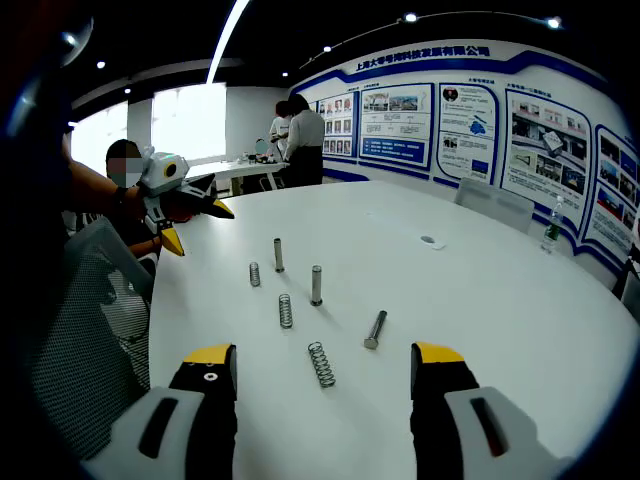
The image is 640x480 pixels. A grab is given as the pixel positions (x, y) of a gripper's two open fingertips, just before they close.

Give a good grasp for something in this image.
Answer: [[364, 325], [389, 334]]

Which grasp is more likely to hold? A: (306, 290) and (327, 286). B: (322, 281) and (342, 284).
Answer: A

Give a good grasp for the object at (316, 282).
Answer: [[306, 284], [327, 290]]

